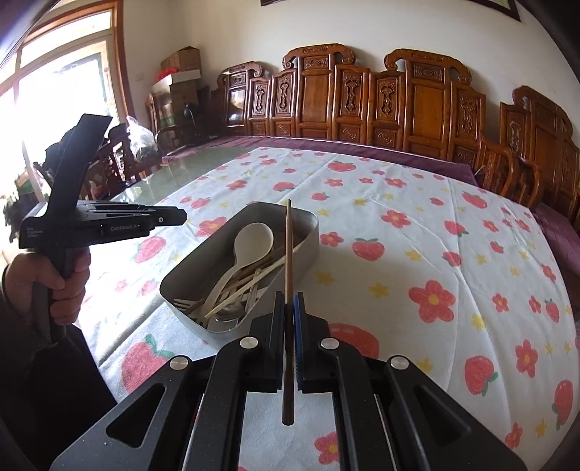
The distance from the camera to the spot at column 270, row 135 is 149.8 centimeters.
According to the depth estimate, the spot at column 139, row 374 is 18.6 centimeters from the camera.
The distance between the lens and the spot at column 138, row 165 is 144.3 centimeters.
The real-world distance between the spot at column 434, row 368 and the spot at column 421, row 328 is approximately 5.2 centimeters.
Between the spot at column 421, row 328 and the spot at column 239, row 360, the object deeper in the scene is the spot at column 421, row 328.
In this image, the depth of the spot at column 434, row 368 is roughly 16.9 centimeters.
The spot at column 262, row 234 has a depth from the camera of 30.9 centimeters.
